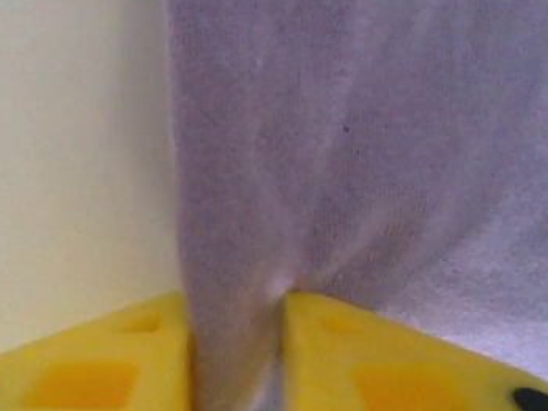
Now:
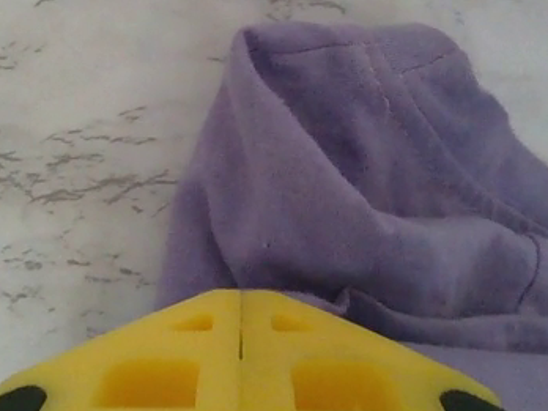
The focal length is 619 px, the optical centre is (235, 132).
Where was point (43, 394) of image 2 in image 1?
on the gripper
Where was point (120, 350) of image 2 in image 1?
on the gripper
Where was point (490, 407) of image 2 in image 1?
on the gripper
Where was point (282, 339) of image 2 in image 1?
on the gripper
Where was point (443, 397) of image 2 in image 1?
on the gripper
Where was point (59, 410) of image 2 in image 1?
on the gripper
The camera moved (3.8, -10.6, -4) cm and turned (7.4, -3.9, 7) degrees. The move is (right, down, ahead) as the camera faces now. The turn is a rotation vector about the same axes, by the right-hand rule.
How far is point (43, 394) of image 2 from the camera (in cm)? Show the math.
Same point in image 1: it moves with the camera, so can't triangulate
Depth ≈ 6.4 cm
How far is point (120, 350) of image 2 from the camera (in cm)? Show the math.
Same point in image 1: it moves with the camera, so can't triangulate
Depth ≈ 7.3 cm
